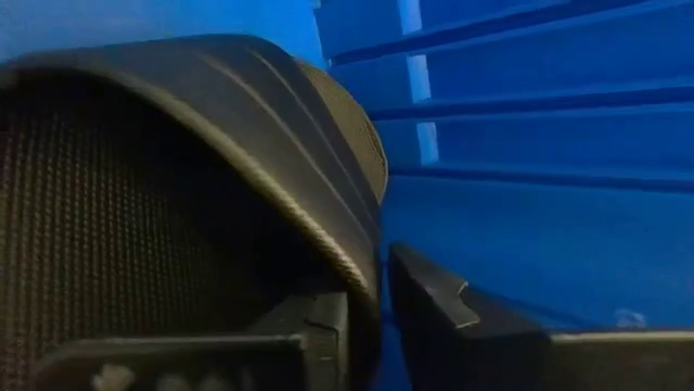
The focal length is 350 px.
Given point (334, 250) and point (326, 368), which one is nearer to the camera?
point (326, 368)

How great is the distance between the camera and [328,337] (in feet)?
0.18

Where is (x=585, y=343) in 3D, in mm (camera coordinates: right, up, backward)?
(25, -15, -36)

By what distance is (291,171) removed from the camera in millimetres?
80

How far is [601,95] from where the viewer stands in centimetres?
11.3

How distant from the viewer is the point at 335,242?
77mm

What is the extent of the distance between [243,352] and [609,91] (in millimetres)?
130

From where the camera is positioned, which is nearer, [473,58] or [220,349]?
[220,349]

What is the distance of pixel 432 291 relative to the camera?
0.07 metres

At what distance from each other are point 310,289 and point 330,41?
0.458ft

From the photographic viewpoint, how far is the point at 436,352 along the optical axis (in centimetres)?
6.9

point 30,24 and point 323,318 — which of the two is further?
point 30,24

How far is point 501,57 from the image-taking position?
5.06 inches

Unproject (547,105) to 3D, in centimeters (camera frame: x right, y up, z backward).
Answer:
(7.1, 3.1, -12.3)

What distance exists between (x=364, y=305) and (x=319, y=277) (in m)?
0.01

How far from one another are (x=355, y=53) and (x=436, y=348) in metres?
0.14

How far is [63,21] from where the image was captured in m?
0.11

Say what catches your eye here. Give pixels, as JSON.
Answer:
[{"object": "black slide", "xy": [163, 217]}]
